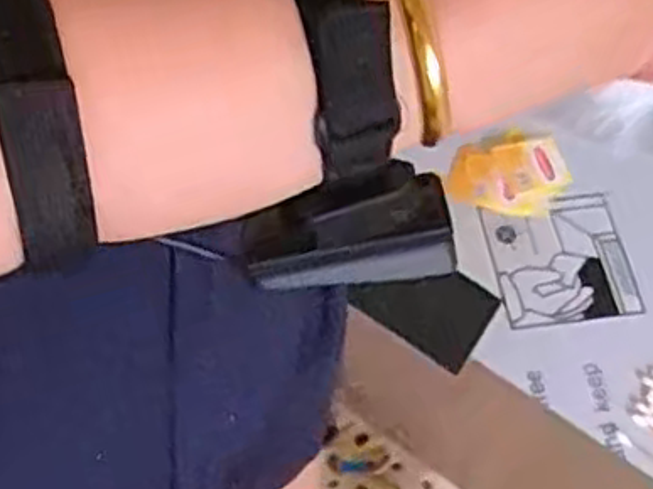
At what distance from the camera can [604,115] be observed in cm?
71.9

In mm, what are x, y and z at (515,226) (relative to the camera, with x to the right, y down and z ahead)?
(127, -12, 674)

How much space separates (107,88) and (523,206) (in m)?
0.454

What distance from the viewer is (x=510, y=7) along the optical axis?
30.8 cm

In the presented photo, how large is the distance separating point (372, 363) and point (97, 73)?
26.90 inches

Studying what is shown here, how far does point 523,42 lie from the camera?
12.42 inches

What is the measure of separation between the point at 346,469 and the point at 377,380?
178 mm

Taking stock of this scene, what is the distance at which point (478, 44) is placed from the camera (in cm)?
31.1

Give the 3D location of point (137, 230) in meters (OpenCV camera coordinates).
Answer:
(-0.058, -0.004, 0.309)

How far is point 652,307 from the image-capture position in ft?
2.131

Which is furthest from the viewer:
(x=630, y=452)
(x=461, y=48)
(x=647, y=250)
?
(x=647, y=250)

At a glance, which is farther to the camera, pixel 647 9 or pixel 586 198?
pixel 586 198

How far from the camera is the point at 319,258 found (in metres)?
0.327

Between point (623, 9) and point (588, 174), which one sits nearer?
point (623, 9)

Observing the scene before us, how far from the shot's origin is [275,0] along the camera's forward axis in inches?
11.19

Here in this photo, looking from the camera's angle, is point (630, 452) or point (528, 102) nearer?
point (528, 102)

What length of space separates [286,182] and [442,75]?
5.8cm

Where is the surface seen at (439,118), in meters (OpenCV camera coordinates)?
(0.035, -0.039, 0.313)

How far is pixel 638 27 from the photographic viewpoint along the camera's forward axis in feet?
1.042

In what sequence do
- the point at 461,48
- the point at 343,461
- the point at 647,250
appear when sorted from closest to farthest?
the point at 461,48 < the point at 647,250 < the point at 343,461

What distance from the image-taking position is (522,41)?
31.5cm

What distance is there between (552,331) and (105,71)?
1.436 feet

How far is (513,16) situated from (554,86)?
2.9cm
